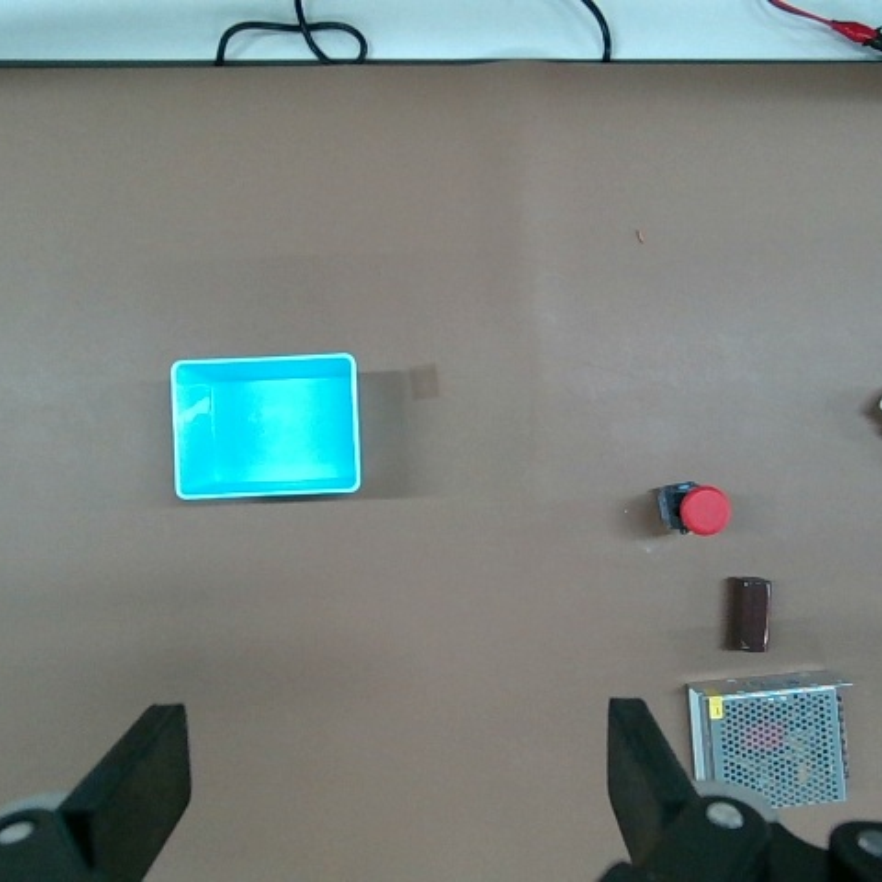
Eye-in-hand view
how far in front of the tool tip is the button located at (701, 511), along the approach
~15.2 in
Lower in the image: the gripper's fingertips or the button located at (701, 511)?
the gripper's fingertips
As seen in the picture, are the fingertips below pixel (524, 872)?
no
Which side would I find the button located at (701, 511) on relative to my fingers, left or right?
right
